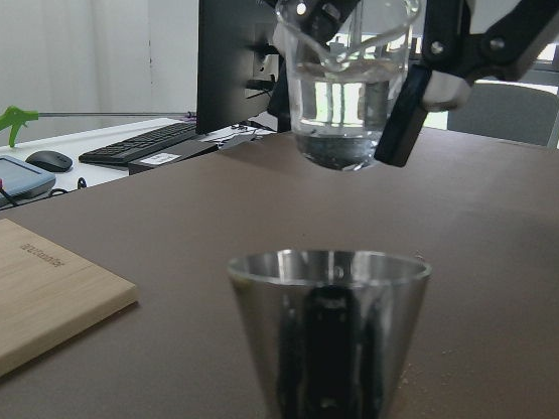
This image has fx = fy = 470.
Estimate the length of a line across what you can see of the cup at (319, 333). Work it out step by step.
Physical size ≈ 5.0 cm
Edge pixels: (245, 333), (413, 333)
Size in the image = 413 - 245 = 168 px
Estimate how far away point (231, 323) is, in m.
0.41
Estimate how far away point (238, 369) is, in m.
0.36
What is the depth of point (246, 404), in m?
0.33
